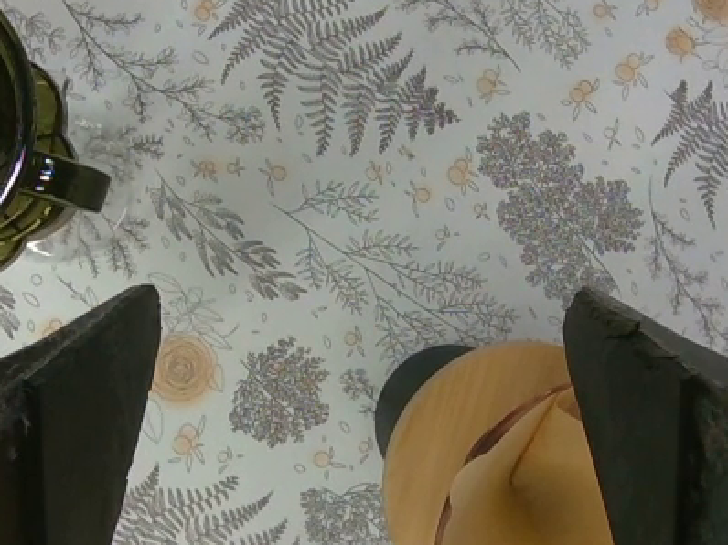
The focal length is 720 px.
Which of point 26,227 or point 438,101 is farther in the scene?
point 438,101

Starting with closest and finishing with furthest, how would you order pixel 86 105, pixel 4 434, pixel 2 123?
pixel 4 434 < pixel 2 123 < pixel 86 105

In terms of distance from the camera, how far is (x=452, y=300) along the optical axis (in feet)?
1.444

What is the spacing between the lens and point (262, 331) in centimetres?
42.6

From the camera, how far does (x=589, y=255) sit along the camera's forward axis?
0.451 metres

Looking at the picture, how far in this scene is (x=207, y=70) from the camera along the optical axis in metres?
0.421

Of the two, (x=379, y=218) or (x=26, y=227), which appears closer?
(x=26, y=227)

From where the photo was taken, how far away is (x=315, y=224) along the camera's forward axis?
0.430 meters

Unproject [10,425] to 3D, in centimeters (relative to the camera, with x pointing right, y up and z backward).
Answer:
(-4.4, -1.9, -9.0)

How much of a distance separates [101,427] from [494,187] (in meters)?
0.355

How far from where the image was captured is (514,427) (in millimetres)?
226

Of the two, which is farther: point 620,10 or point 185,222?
point 620,10

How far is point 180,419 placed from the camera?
1.381 feet

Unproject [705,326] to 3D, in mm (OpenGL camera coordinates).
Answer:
(220, -34, -461)

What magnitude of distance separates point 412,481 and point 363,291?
0.523ft

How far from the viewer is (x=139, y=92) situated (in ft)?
1.365

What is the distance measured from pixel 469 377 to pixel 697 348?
0.193m

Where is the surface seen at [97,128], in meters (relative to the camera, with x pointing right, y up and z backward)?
(-0.155, 0.084, -0.413)

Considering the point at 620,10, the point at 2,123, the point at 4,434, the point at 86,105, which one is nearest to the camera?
the point at 4,434

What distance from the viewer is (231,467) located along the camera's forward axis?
0.425 m

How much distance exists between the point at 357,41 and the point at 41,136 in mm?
246

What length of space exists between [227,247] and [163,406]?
0.323 ft

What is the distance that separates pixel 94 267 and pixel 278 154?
0.411 feet
